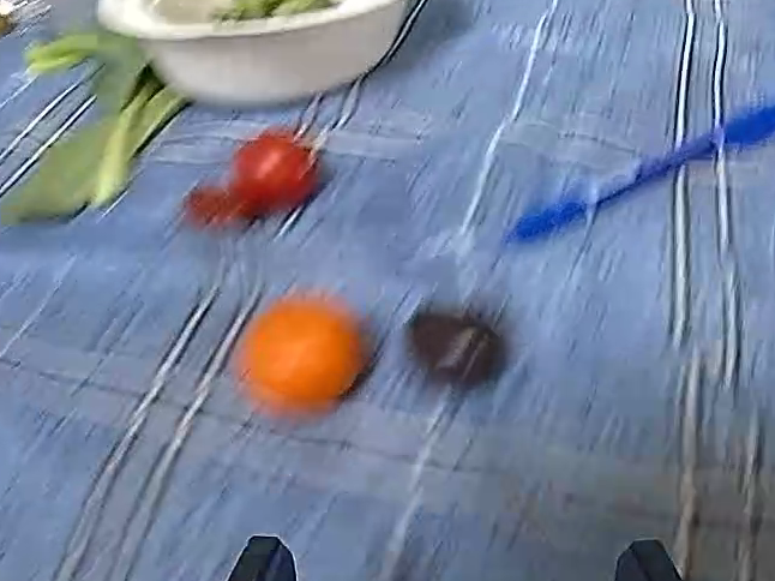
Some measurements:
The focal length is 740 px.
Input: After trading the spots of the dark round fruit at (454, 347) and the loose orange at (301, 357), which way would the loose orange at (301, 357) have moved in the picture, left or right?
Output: right
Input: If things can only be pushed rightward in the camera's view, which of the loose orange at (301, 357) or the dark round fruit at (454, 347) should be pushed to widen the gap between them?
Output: the dark round fruit
